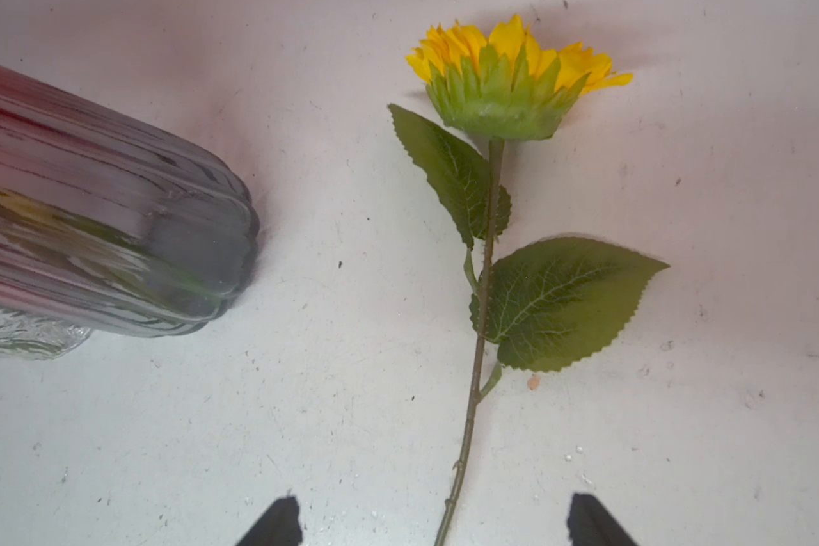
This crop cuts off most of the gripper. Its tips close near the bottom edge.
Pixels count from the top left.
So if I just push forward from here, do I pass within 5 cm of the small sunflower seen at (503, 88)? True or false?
False.
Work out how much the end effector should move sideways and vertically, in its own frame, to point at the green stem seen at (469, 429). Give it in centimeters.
Shift 1.4 cm to the right and 7.3 cm down.
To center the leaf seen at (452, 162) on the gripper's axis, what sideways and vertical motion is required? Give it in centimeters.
To center the leaf seen at (452, 162) on the tool axis, the gripper moves 0.6 cm to the right and 3.8 cm up.
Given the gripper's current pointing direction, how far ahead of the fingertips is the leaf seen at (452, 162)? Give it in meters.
0.157 m from the fingertips.
